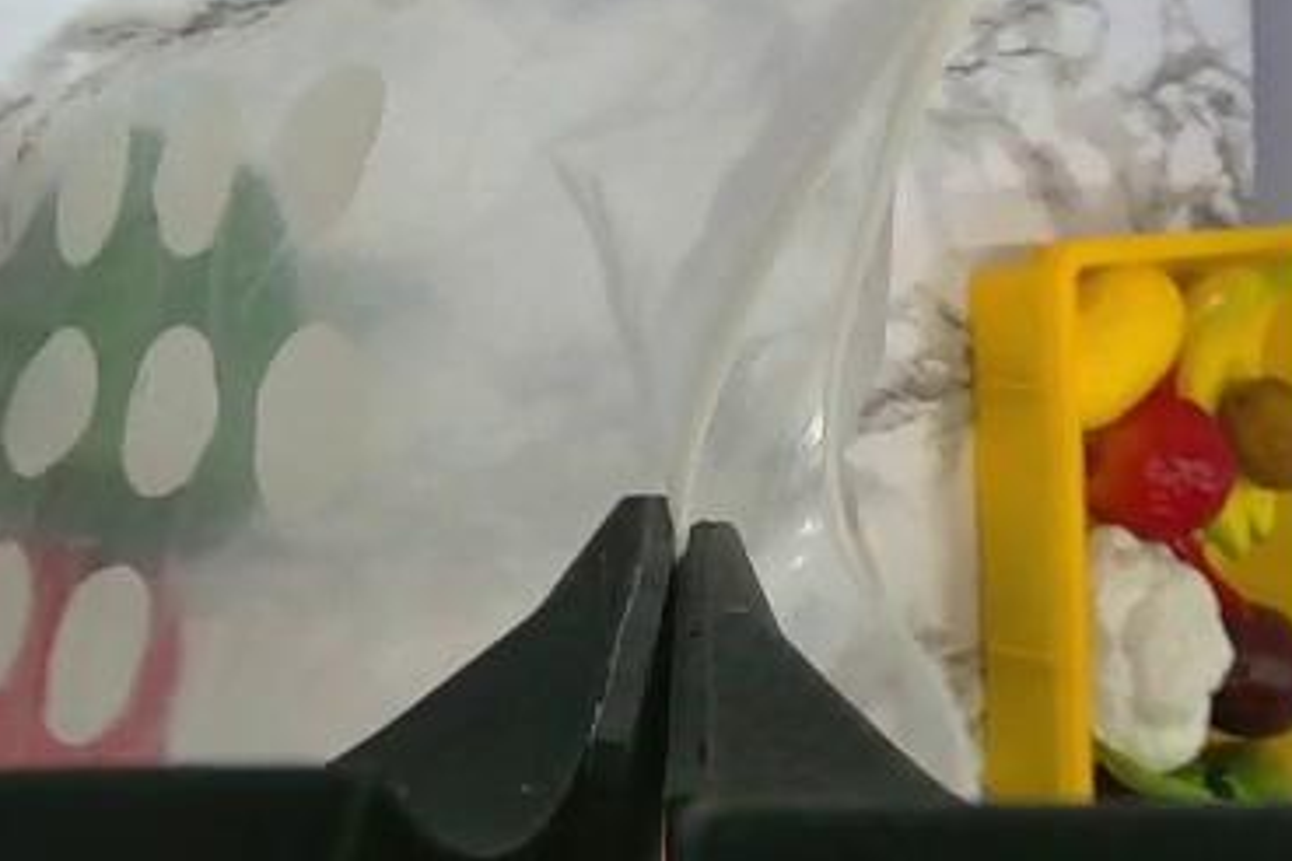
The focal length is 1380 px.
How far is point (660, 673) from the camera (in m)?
0.101
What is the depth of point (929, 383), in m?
0.623
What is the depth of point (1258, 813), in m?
0.034
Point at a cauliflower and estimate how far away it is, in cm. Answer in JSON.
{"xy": [1164, 649], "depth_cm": 61.5}
